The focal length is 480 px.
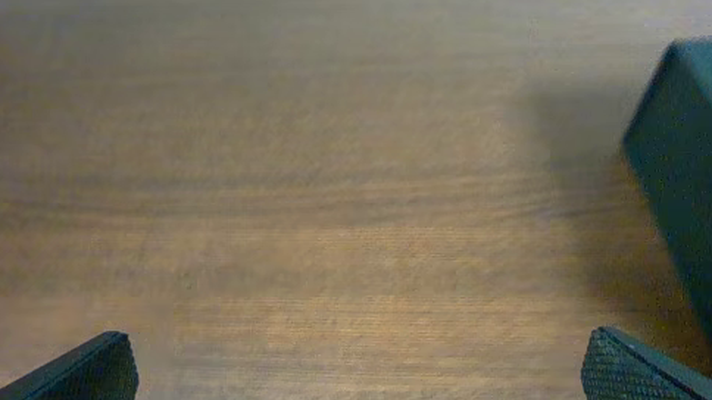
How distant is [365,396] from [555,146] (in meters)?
0.21

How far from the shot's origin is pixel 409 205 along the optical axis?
30.9 cm

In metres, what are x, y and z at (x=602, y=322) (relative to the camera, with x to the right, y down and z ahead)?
(0.132, 0.065, 0.253)

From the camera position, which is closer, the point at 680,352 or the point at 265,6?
the point at 680,352

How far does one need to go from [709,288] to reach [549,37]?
9.58 inches

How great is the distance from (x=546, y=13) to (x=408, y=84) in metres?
0.15

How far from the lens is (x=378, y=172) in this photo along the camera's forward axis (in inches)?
12.88

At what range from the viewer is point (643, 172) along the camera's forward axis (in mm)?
297

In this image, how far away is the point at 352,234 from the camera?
300 millimetres

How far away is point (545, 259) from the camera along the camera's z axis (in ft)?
0.91

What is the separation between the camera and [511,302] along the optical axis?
0.869 ft

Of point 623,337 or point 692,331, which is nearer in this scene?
point 623,337

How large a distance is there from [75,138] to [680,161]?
1.360 ft

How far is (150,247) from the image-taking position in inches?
12.08

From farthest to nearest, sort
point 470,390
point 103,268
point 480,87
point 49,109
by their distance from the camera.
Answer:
point 49,109
point 480,87
point 103,268
point 470,390

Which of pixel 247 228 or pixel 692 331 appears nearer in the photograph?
pixel 692 331

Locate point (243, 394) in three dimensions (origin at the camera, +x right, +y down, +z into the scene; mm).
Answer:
(-58, 100, 248)

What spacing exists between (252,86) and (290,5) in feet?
0.39

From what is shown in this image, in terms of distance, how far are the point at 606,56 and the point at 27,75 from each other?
501 mm

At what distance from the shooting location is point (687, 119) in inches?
9.75

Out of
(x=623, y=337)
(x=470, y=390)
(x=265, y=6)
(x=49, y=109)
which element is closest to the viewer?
(x=623, y=337)

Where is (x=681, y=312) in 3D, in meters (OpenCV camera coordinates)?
(0.175, 0.060, 0.253)

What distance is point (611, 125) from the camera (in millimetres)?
334
